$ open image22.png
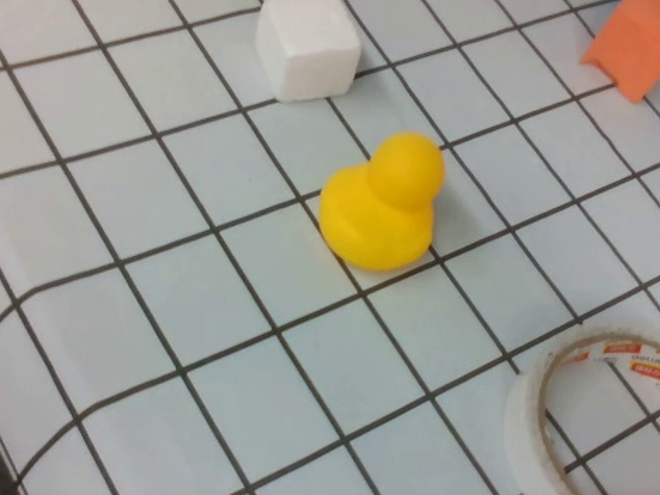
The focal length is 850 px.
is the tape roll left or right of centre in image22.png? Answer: Right.
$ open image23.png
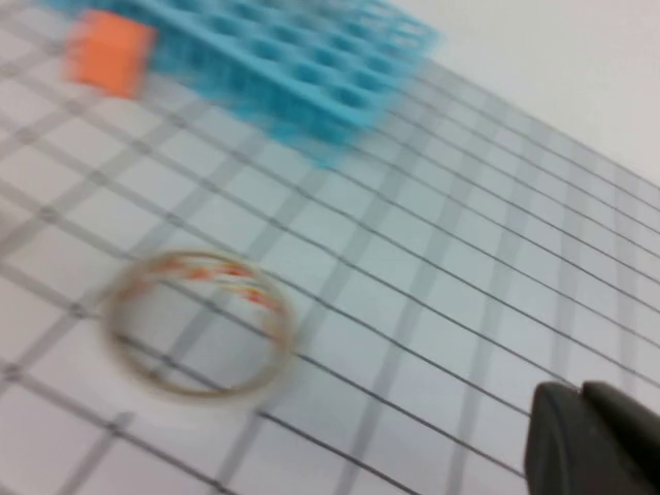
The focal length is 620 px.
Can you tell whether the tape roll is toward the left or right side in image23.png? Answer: Left.
